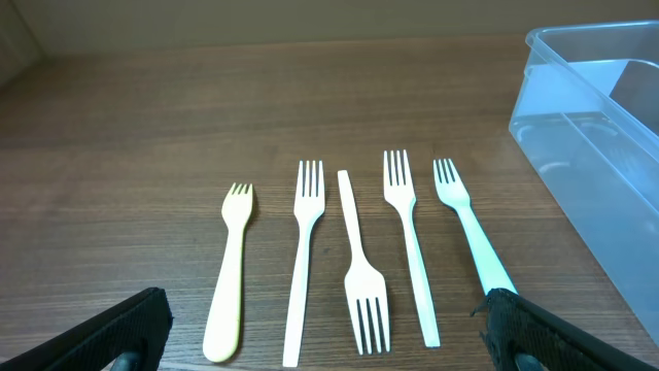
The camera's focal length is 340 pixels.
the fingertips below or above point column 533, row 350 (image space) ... Above
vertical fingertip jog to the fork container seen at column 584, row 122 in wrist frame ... Up by 0.8 cm
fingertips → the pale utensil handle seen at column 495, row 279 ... 18.3 cm
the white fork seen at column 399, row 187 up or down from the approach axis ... Down
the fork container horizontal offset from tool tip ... Right by 18.6 cm
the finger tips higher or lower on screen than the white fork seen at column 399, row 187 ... Lower
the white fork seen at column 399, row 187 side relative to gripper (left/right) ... Right
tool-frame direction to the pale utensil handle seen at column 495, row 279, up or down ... Down
